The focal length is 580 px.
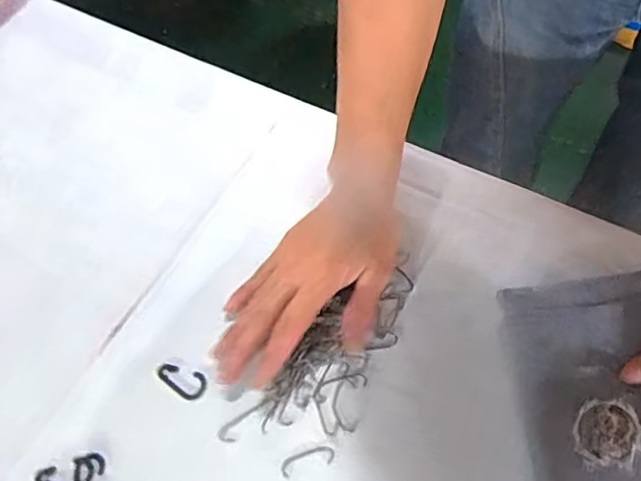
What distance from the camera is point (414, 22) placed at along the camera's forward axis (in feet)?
1.159

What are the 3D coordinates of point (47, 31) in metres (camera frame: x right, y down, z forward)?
(-0.247, -0.199, 0.594)

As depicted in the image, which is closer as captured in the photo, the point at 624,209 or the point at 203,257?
the point at 203,257

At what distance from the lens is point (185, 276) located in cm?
47.0

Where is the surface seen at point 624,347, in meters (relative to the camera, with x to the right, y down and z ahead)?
(0.195, 0.069, 0.342)

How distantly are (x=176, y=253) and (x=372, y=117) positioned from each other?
7.53 inches

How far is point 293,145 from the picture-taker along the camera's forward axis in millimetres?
492

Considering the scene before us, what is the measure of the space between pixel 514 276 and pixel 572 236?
54 millimetres

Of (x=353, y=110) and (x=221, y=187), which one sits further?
(x=221, y=187)

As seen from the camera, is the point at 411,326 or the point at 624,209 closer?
the point at 411,326

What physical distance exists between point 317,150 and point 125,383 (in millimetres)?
220

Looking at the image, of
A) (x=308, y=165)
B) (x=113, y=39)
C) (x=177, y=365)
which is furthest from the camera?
(x=113, y=39)

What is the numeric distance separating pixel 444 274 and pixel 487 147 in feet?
0.975

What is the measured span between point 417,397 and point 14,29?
0.503 m

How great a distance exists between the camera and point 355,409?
15.74 inches

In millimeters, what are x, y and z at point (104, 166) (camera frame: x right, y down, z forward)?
(-172, -65, 526)

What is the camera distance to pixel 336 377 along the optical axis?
41.0cm

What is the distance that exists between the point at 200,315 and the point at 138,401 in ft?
0.222

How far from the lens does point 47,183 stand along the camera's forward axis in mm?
528

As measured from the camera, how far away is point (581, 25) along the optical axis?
487mm

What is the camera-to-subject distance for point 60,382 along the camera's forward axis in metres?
0.450

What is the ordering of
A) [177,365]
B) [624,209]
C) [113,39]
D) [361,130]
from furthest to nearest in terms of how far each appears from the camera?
[624,209]
[113,39]
[177,365]
[361,130]

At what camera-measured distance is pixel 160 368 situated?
43.8 cm
